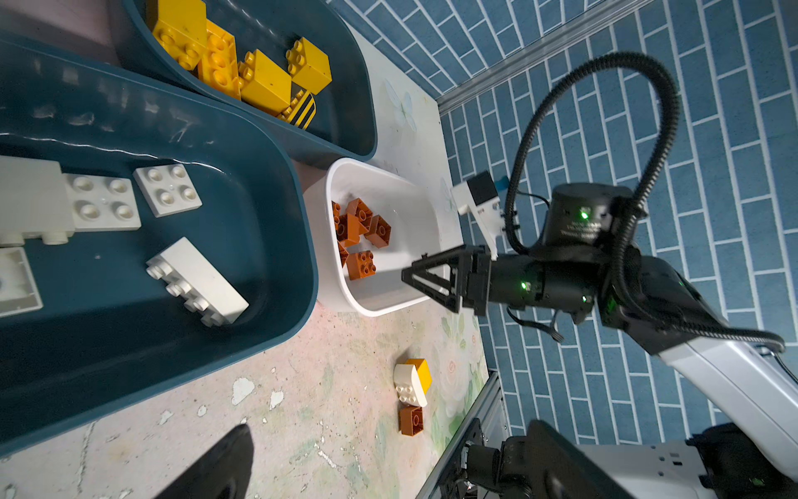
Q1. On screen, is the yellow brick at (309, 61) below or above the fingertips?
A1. above

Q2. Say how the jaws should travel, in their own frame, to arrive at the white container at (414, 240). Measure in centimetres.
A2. right by 5 centimetres, down by 8 centimetres, forward by 38 centimetres

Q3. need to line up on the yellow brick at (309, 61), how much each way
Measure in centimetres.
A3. left by 9 centimetres, up by 14 centimetres

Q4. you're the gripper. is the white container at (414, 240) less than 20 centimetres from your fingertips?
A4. nope

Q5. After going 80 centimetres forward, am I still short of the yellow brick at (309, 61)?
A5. nope

